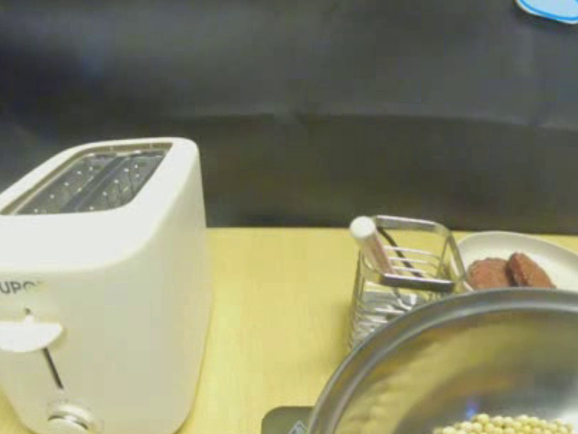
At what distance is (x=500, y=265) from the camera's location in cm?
48.5

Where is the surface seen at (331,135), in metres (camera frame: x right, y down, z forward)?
(0.051, -0.111, 0.528)

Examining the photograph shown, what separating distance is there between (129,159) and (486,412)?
12.54 inches

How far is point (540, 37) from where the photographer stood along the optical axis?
1.551ft

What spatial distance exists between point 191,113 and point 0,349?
372 mm

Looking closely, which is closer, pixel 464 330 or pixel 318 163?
pixel 464 330

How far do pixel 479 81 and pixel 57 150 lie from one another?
52.3cm

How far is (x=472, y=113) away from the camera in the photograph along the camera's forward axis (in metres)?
0.523

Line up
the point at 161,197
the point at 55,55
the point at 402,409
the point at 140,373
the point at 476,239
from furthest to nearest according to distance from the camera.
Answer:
1. the point at 476,239
2. the point at 55,55
3. the point at 161,197
4. the point at 140,373
5. the point at 402,409

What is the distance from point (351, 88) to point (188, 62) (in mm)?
184

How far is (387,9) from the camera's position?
17.91 inches

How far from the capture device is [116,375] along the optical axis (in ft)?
0.721

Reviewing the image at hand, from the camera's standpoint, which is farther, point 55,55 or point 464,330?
point 55,55

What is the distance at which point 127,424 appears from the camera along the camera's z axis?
23.9 cm

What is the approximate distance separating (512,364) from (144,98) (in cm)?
46.1

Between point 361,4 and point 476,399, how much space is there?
44.9 centimetres

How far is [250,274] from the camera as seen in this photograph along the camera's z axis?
48.8cm

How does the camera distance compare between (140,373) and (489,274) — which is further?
(489,274)

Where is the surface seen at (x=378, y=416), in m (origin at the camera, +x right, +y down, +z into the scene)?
(0.042, 0.099, 0.180)

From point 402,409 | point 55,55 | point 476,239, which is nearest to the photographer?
point 402,409

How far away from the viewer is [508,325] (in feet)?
0.684

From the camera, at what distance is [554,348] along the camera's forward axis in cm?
20.8

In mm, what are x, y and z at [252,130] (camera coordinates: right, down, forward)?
(-41, -115, 518)
